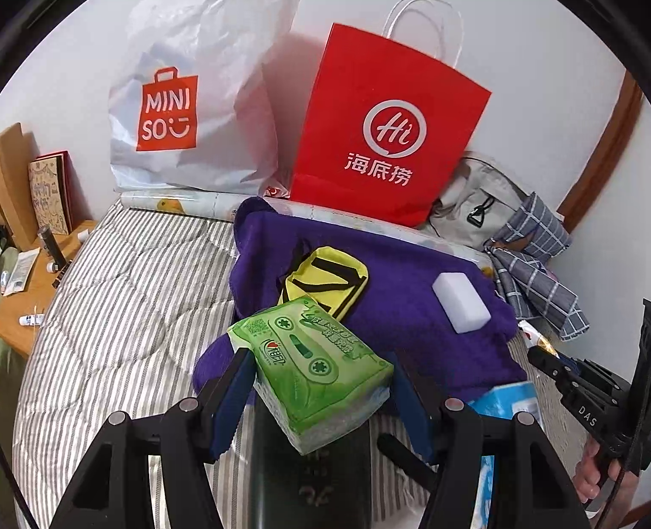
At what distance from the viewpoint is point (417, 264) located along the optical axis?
34.5 cm

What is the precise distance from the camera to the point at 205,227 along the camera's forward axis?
31.4cm

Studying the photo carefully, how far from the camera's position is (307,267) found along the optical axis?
0.948 ft

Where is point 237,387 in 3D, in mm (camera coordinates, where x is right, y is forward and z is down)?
(-33, 86, 46)

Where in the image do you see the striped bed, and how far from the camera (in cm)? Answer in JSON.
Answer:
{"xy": [125, 314], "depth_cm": 20.6}

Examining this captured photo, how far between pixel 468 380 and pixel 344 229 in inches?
9.43

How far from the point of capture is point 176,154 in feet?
0.822

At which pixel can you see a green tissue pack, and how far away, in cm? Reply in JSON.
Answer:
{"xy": [312, 369], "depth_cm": 10.2}

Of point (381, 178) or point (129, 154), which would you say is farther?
point (381, 178)

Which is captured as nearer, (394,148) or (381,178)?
(394,148)

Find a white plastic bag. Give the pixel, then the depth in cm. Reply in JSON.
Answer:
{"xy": [193, 101], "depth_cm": 21.5}

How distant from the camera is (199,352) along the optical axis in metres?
0.209

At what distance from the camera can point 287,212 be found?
31.6 cm

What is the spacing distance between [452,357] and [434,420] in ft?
0.808

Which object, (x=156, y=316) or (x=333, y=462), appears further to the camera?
(x=156, y=316)

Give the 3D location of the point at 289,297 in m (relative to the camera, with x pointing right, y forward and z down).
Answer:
(-0.034, 0.245, 0.031)

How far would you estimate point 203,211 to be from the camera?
30.5 cm

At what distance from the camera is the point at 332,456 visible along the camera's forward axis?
128 millimetres

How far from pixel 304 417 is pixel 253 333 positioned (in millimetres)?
49

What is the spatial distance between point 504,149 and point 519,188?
0.130 m
